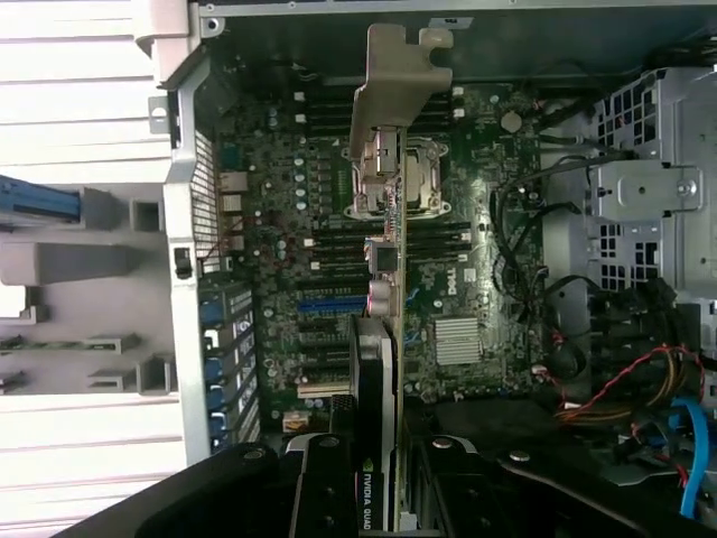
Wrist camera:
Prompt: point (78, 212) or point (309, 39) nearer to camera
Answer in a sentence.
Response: Depth-wise, of point (78, 212) and point (309, 39), the nearer is point (309, 39).

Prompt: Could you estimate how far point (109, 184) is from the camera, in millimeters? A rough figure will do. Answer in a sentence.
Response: Point (109, 184) has a depth from the camera of 432 millimeters.

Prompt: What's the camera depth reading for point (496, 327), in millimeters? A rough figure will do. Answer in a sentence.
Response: Point (496, 327) lies at roughly 435 millimeters from the camera.

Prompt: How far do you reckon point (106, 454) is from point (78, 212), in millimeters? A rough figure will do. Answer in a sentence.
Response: Taking depth into account, point (106, 454) and point (78, 212) are 249 millimeters apart.

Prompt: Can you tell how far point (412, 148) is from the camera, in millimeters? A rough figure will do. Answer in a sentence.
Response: The range from the camera to point (412, 148) is 417 millimeters.

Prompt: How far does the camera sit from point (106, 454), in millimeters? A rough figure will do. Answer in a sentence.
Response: The distance from the camera to point (106, 454) is 451 millimeters.

